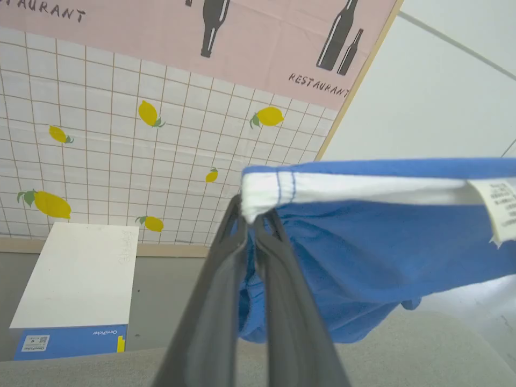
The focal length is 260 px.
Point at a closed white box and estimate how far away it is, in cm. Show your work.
Location: (75, 280)
Edge pixels: (25, 288), (131, 299)
Span in the image = sqrt((131 - 25)^2 + (299 - 288)^2) = 107 px
True span: about 22.2 cm
Depth = focal length * true span / span in the image = 260 * 22.2 / 107 = 53.9 cm
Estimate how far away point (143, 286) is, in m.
0.787
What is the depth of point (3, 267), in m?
0.688
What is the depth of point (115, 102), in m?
0.546
